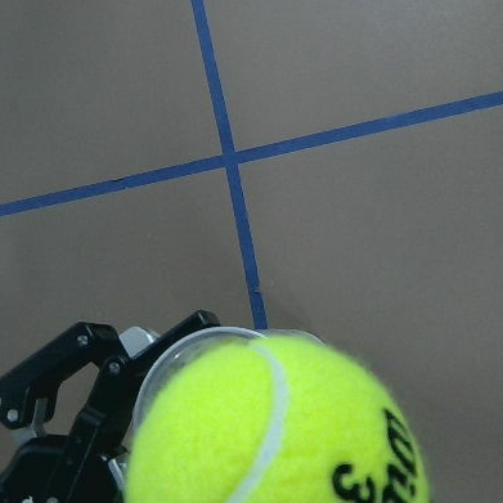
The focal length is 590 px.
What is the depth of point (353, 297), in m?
0.436
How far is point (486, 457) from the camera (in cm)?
40.4
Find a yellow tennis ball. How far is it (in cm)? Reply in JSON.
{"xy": [275, 418], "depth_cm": 12.0}
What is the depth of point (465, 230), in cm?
42.7
